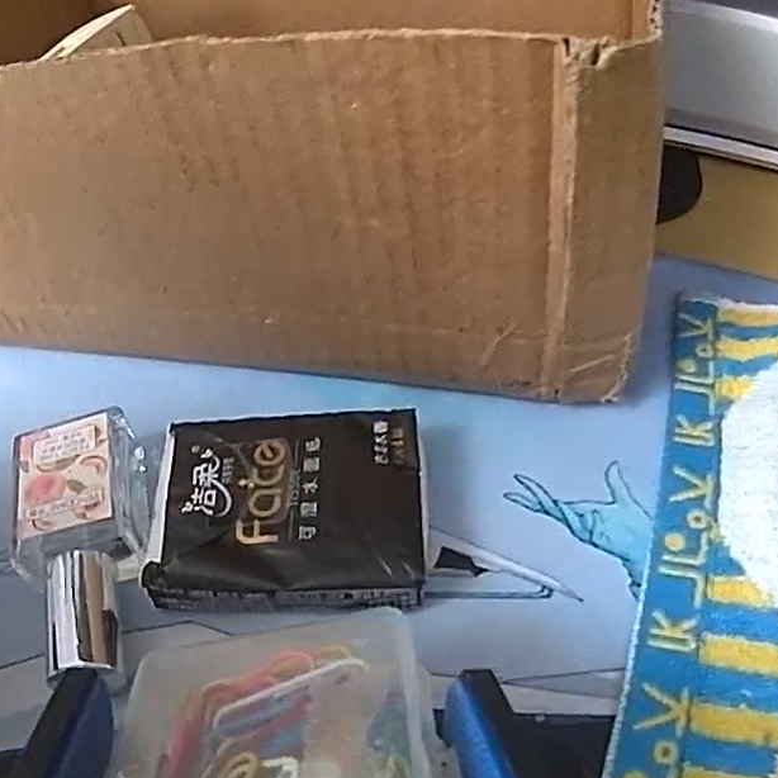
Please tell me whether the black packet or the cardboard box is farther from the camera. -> black packet
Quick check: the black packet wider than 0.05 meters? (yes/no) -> yes
